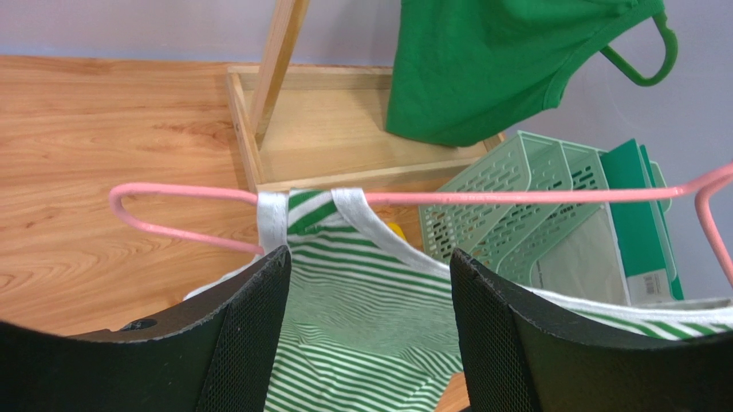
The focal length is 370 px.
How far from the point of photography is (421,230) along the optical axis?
0.723 m

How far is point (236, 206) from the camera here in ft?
1.939

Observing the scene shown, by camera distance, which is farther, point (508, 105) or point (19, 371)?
point (508, 105)

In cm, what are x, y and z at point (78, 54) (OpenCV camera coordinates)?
(-45.8, -24.2, 57.4)

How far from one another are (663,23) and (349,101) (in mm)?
510

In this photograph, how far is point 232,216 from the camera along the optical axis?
583 mm

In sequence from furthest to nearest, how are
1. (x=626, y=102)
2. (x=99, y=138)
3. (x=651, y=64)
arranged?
1. (x=626, y=102)
2. (x=651, y=64)
3. (x=99, y=138)

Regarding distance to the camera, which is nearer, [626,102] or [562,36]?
[562,36]

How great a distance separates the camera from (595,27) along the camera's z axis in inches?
19.11

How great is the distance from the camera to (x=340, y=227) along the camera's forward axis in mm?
145

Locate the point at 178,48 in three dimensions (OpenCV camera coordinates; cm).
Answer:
(-33.1, -27.6, 63.0)

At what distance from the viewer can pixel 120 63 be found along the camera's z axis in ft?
1.965

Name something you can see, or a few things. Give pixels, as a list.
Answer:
- hanger bar (516,197)
- striped cloth (361,309)

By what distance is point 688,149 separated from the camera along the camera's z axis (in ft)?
2.131

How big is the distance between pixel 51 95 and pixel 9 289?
28.3cm

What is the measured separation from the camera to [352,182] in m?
0.644

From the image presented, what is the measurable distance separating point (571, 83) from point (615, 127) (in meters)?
0.142

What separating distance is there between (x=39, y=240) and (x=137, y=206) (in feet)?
0.377
